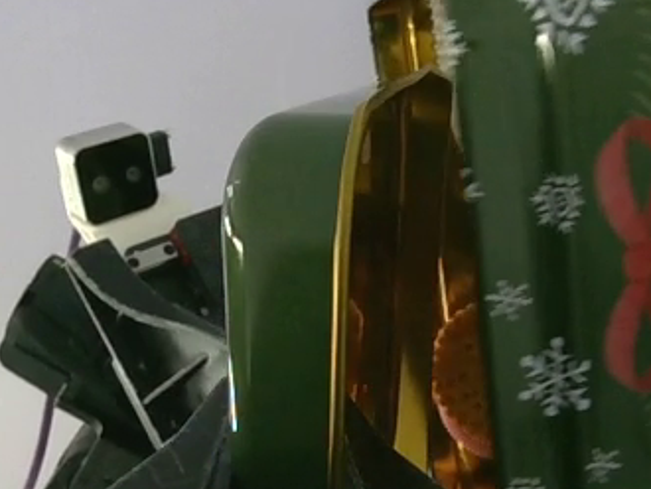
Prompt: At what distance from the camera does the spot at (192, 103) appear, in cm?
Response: 66.3 cm

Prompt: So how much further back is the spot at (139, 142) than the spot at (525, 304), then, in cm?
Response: 28.4 cm

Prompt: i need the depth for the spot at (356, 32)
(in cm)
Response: 64.4 cm

